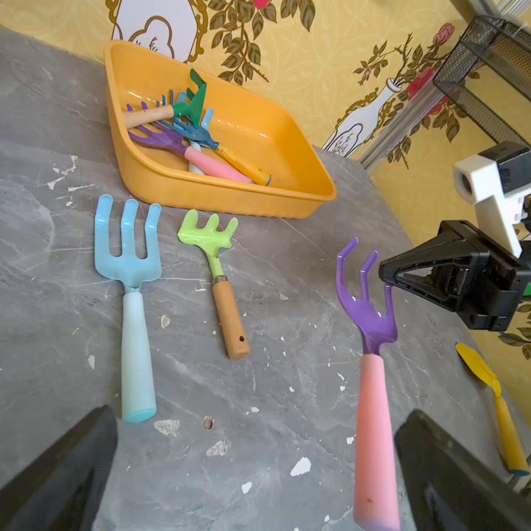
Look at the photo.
(1) What's the horizontal offset of the pink handle at (206, 164) from the tool tip in this view?
Solution: 0.061 metres to the left
(2) Along the approach axis only, how far from the fingertips to the pink handle at (206, 164)?
Solution: 0.351 metres
